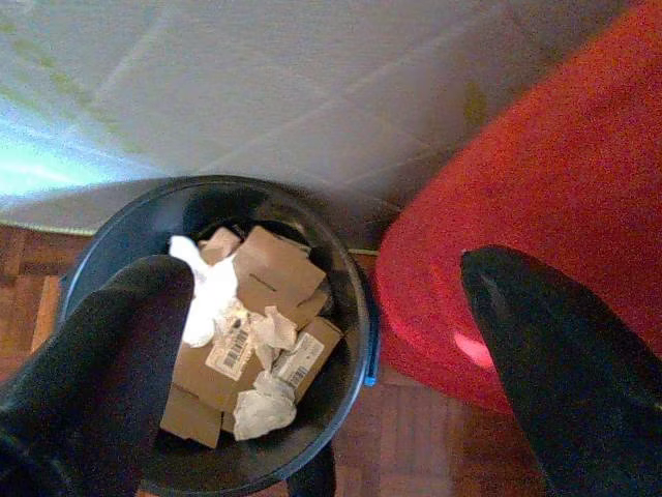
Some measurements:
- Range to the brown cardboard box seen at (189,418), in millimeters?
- 448 millimeters
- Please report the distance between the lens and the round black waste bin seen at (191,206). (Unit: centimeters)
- 44.2 centimeters
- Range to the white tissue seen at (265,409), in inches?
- 17.1 inches
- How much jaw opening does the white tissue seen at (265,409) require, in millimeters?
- 60 millimeters
